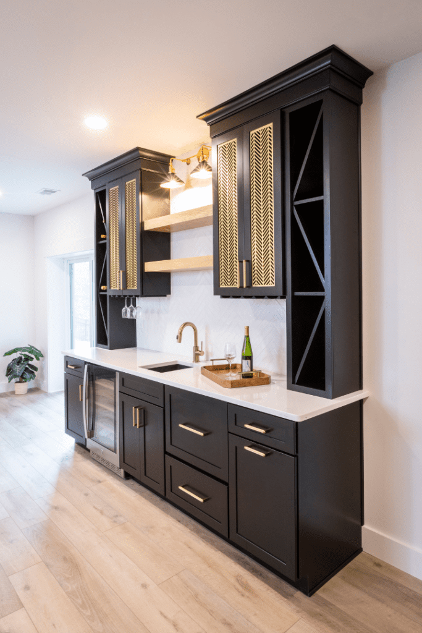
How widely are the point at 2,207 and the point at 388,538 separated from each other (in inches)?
230

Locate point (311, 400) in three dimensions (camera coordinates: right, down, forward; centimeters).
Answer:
(52, 43, 211)

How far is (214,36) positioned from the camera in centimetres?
192

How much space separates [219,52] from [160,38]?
307 millimetres

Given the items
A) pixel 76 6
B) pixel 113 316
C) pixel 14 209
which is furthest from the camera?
pixel 14 209

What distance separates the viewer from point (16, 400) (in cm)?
562

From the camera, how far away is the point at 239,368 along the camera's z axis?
286 cm

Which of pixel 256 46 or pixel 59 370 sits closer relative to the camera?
pixel 256 46

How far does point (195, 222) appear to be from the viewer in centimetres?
316

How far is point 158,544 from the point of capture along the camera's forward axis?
2.38m

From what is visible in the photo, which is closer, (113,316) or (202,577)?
(202,577)

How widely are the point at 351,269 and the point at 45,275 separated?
16.3 ft

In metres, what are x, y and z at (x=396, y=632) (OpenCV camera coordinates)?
(0.79, 1.35, 1.75)

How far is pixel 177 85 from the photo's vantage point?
7.79 ft

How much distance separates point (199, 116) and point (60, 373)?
468cm

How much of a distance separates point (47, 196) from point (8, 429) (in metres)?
2.78

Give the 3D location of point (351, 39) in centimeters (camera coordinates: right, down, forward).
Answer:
(66, -130, 192)

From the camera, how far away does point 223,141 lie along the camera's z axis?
106 inches

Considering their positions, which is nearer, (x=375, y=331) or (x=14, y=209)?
(x=375, y=331)

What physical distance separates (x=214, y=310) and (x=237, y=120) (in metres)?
1.37

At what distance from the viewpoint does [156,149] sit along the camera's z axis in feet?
11.4

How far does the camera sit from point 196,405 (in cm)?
245

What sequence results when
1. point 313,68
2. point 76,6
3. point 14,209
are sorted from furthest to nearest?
point 14,209
point 313,68
point 76,6
